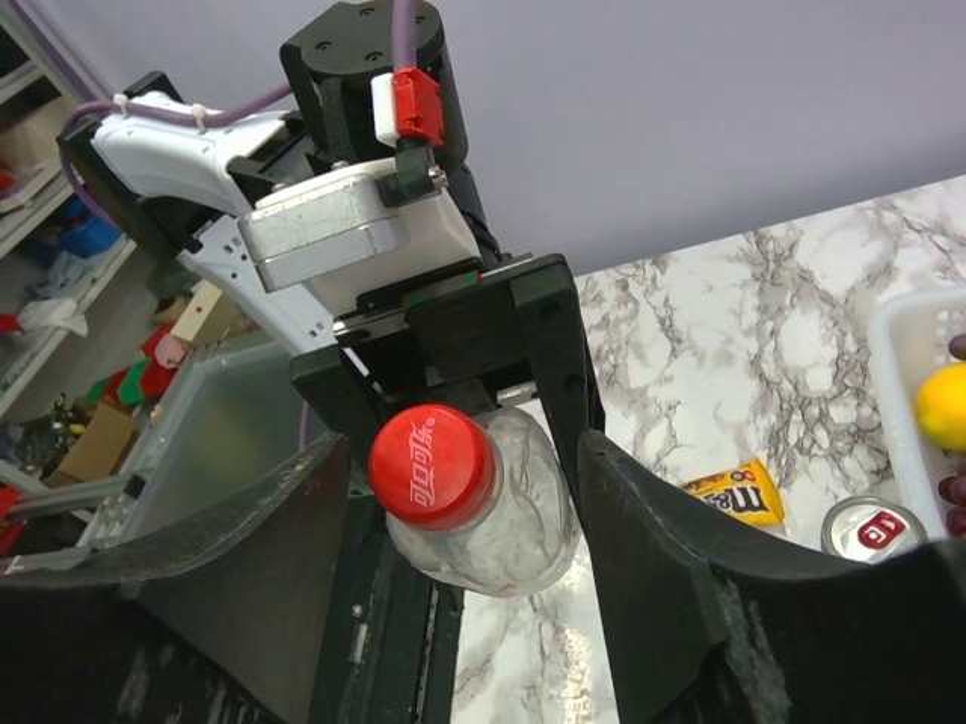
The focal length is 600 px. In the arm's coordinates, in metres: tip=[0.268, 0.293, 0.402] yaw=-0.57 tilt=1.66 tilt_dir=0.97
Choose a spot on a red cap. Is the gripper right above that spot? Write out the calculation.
Red cap: at (433, 466)
Going straight down, the gripper lands at: (514, 522)
Gap right in the picture ≈ -0.004 m
Gap up in the picture ≈ -0.010 m (measured in the arm's xy plane; from this camera angle, the point appears above the landing spot)
Picture right, in the arm's axes = (cos(yaw), sin(yaw)) = (cos(-0.57), sin(-0.57)) = (0.842, -0.540)
Picture up, in the arm's axes = (-sin(yaw), cos(yaw)) = (0.540, 0.842)
Move = gap right × picture right + gap up × picture up = -0.004 × (0.842, -0.540) + (-0.010) × (0.540, 0.842) = (-0.009, -0.006) m
Target = tip + move = (0.268, 0.293) + (-0.009, -0.006) = (0.259, 0.287) m
Distance to move = √((-0.009)² + (-0.006)²) = 0.011 m
Lined up (within 0.02 m)? 0.011 < 0.02, so yes
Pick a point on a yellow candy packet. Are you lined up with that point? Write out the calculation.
Yellow candy packet: at (734, 492)
Going straight down, the gripper lands at: (514, 522)
Gap right in the picture ≈ 0.094 m
Gap up in the picture ≈ 0.186 m
Picture right, in the arm's axes = (cos(yaw), sin(yaw)) = (cos(-0.57), sin(-0.57)) = (0.842, -0.540)
Picture up, in the arm's axes = (-sin(yaw), cos(yaw)) = (0.540, 0.842)
Move = gap right × picture right + gap up × picture up = 0.094 × (0.842, -0.540) + 0.186 × (0.540, 0.842) = (0.180, 0.106) m
Target = tip + move = (0.268, 0.293) + (0.180, 0.106) = (0.448, 0.399) m
Distance to move = √(0.180² + 0.106²) = 0.209 m
Lined up (within 0.02 m)? 0.209 ≥ 0.02, so no
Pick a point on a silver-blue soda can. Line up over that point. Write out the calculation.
Silver-blue soda can: at (873, 530)
Going straight down, the gripper lands at: (514, 522)
Gap right in the picture ≈ 0.148 m
Gap up in the picture ≈ 0.080 m
Picture right, in the arm's axes = (cos(yaw), sin(yaw)) = (cos(-0.57), sin(-0.57)) = (0.842, -0.540)
Picture up, in the arm's axes = (-sin(yaw), cos(yaw)) = (0.540, 0.842)
Move = gap right × picture right + gap up × picture up = 0.148 × (0.842, -0.540) + 0.080 × (0.540, 0.842) = (0.168, -0.013) m
Target = tip + move = (0.268, 0.293) + (0.168, -0.013) = (0.436, 0.280) m
Distance to move = √(0.168² + (-0.013)²) = 0.169 m
Already lined up (within 0.02 m)? 0.169 ≥ 0.02, so no
